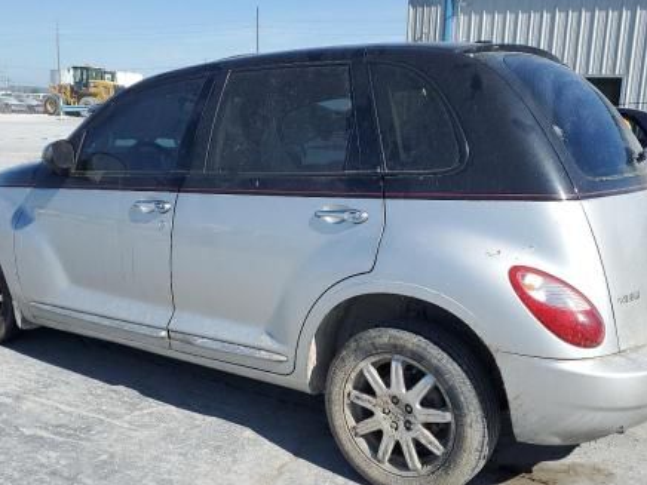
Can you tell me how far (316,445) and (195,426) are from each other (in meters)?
0.64

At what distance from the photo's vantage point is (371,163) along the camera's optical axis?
10.3 ft

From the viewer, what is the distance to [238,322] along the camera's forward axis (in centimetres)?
351

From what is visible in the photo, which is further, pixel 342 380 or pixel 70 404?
pixel 70 404

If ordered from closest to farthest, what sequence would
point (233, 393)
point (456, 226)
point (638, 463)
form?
point (456, 226), point (638, 463), point (233, 393)

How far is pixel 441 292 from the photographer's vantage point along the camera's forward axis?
285 cm

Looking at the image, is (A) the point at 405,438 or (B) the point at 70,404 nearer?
(A) the point at 405,438

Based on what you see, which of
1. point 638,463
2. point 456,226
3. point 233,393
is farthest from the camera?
point 233,393

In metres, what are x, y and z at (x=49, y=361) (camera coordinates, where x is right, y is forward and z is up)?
(-1.72, 4.62, -0.75)

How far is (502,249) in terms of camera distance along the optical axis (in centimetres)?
277

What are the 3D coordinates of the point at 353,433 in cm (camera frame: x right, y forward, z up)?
(13, 318, -83)

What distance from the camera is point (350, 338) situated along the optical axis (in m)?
3.19

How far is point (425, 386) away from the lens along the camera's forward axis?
297 cm

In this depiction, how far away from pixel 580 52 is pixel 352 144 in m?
17.5

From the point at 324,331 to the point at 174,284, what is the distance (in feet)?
2.90

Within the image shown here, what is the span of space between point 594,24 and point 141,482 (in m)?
18.3

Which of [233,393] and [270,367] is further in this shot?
[233,393]

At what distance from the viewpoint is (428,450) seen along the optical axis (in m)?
3.05

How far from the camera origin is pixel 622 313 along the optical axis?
9.18 ft

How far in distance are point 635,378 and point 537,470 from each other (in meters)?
0.84

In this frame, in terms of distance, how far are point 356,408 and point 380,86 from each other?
1399 mm

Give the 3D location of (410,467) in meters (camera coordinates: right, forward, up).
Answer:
(0.36, 3.06, -0.94)

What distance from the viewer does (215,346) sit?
357 centimetres
